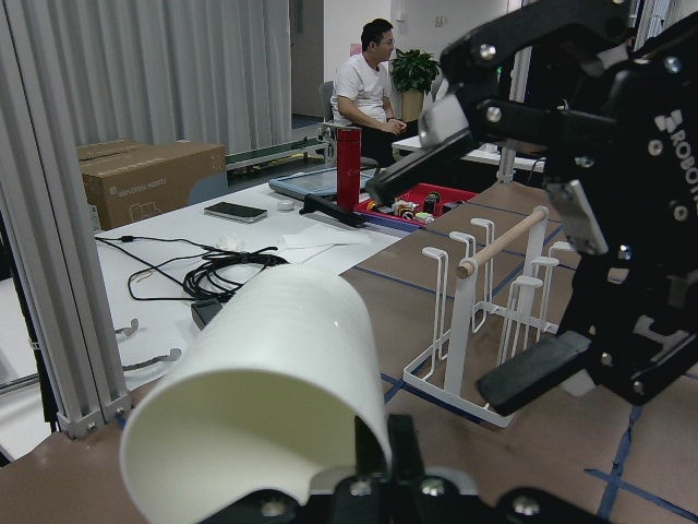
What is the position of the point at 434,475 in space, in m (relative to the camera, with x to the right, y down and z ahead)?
(0.020, 0.051, 0.122)

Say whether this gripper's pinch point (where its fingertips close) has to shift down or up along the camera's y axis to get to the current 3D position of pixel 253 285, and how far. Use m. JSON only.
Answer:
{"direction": "up", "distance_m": 0.050}

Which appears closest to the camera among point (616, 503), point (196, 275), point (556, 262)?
point (616, 503)

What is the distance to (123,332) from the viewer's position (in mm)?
818

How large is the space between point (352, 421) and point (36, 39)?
1.275 ft

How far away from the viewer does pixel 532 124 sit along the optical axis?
168mm

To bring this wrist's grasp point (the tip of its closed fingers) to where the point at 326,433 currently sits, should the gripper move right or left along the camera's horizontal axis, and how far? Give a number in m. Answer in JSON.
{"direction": "left", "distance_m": 0.021}

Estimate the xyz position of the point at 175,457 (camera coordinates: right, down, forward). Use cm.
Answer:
(-5.7, 6.2, 16.3)

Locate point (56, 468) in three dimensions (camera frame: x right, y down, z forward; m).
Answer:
(-0.279, 0.193, 0.475)

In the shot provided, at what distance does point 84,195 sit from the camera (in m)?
0.445

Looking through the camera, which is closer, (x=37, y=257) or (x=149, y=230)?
(x=37, y=257)

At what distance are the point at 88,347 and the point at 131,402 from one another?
9.6 cm

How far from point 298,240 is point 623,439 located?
81.6 cm

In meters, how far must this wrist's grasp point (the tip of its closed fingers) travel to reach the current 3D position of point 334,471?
0.035

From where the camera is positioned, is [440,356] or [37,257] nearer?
[37,257]

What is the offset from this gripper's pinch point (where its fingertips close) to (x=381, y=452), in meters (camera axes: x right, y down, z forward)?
(-0.005, -0.008, -0.028)

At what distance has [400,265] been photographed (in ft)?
2.994

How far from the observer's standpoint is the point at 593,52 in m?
0.173

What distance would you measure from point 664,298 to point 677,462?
42.1 cm

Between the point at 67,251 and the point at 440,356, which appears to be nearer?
the point at 67,251

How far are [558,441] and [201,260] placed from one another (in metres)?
0.807

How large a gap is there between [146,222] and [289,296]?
1.241 meters

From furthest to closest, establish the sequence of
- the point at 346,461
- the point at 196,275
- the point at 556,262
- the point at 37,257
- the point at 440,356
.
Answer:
the point at 196,275 > the point at 440,356 > the point at 556,262 > the point at 37,257 > the point at 346,461

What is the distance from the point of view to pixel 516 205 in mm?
1228

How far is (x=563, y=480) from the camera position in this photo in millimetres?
481

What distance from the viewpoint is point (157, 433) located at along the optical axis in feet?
0.519

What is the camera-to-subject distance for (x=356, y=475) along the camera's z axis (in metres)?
0.120
